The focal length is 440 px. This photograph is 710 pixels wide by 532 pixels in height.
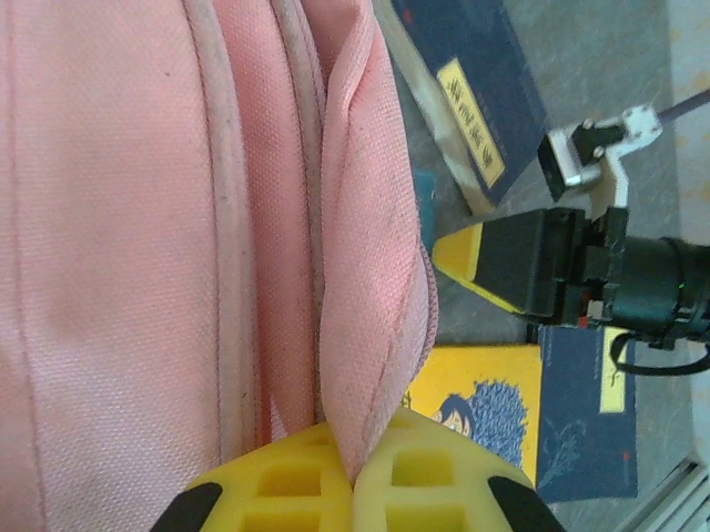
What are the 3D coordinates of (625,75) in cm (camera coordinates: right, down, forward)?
(30.8, -21.4, 48.2)

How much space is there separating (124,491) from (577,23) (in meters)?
0.519

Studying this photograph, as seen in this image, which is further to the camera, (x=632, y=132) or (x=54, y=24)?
(x=632, y=132)

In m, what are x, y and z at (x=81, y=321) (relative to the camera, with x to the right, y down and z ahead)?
(-0.060, 0.012, 0.097)

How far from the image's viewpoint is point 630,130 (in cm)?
25.3

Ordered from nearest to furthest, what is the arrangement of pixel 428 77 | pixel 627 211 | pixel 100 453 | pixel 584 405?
pixel 100 453, pixel 627 211, pixel 428 77, pixel 584 405

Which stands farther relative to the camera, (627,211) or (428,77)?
(428,77)

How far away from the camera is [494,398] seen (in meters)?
0.332

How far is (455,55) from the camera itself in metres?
0.313

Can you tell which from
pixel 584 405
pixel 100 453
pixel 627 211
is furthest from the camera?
pixel 584 405

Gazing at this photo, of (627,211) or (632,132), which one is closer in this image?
(627,211)

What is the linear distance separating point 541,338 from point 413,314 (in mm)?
340

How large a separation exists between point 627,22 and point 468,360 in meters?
0.442

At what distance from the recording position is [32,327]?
97 millimetres

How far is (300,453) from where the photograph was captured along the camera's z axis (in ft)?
0.233

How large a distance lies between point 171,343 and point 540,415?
0.356 metres

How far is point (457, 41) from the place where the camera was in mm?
314

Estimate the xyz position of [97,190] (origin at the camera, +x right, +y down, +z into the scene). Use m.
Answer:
(-0.058, -0.018, 0.099)

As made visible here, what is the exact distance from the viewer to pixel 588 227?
240mm

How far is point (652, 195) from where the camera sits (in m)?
0.521

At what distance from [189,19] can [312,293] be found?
7.2 centimetres

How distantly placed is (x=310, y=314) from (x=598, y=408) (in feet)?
1.324

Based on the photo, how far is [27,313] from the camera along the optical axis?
0.320 feet
